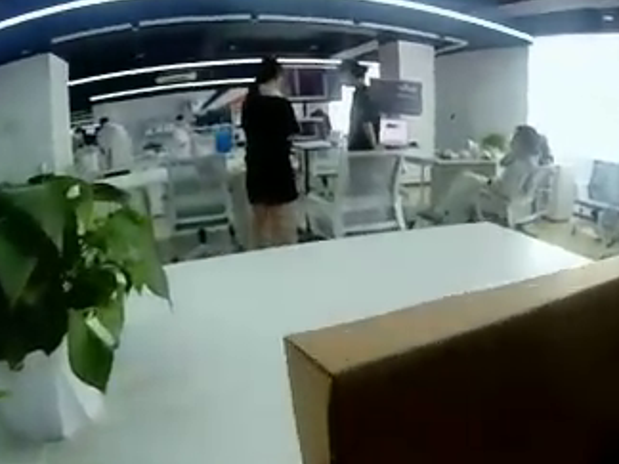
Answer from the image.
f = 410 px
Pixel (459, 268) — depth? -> 0.8 meters.
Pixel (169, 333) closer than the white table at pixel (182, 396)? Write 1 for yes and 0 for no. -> 0
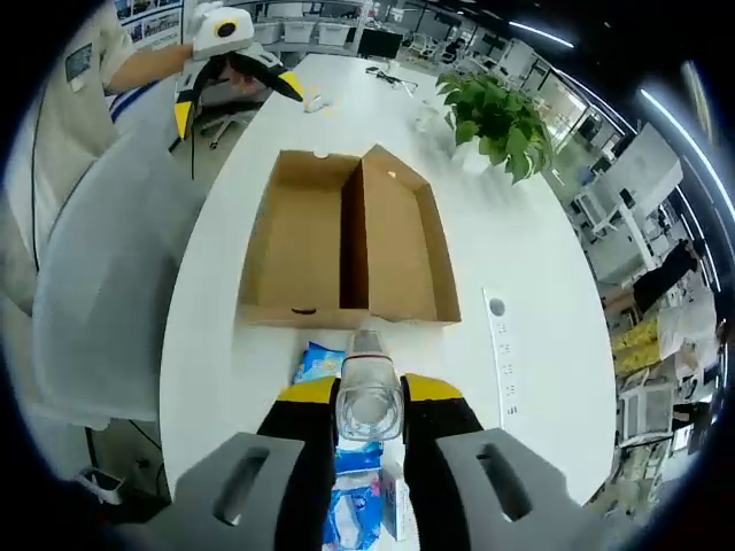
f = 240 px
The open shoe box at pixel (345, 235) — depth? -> 0.4 meters.
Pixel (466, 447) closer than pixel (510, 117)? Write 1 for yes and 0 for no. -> 1
